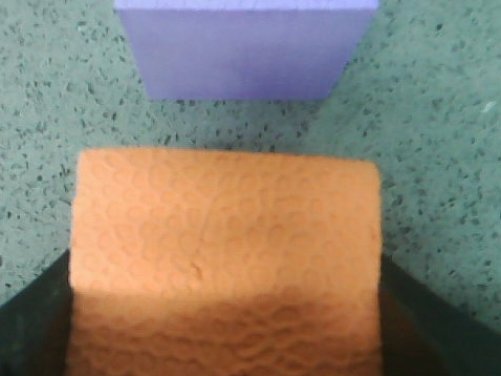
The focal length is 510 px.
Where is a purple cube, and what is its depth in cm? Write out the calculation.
Position in the image: (234, 12)
Edges: (118, 13), (373, 13)
Size in pixels = 373 − 118 = 255 px
True size ≈ 5.9 cm
Depth = focal length × true size ÷ size in pixels = 510 × 5.9 ÷ 255 = 11.8 cm
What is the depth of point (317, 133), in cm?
17.2
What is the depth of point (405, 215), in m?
0.165
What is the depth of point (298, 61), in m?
0.143
